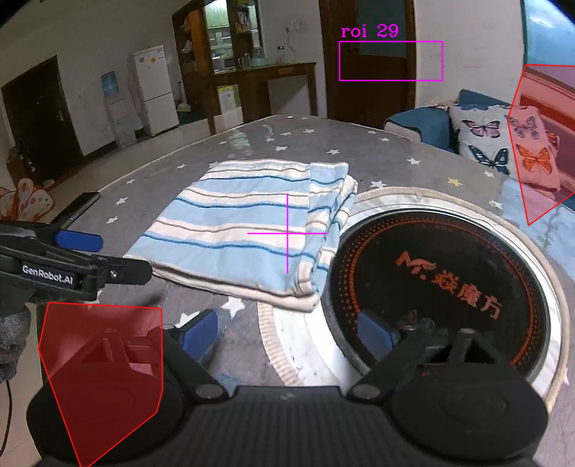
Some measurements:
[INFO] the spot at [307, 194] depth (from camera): 28.2 centimetres
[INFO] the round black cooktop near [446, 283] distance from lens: 20.7 centimetres
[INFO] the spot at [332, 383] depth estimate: 15.6 centimetres
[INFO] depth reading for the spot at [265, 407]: 5.1 centimetres
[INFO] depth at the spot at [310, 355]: 17.5 centimetres
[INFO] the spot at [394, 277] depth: 22.1 centimetres
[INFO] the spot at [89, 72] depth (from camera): 253.9 centimetres
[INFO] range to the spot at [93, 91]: 276.6 centimetres
